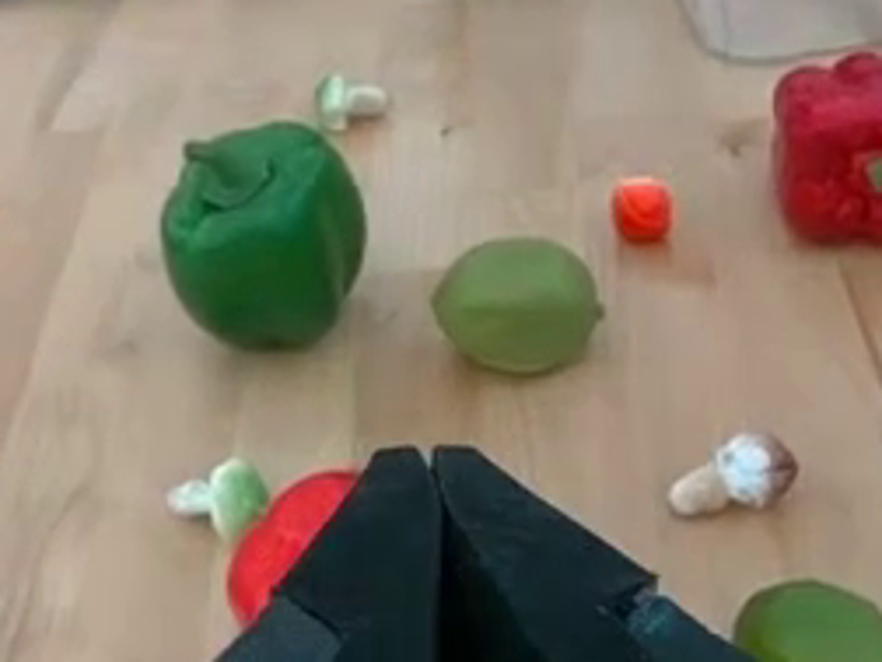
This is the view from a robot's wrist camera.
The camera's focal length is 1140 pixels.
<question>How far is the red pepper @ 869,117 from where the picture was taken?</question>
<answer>41.8 cm</answer>
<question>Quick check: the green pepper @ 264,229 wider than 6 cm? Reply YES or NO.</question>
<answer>YES</answer>
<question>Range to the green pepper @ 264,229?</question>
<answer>41.6 cm</answer>
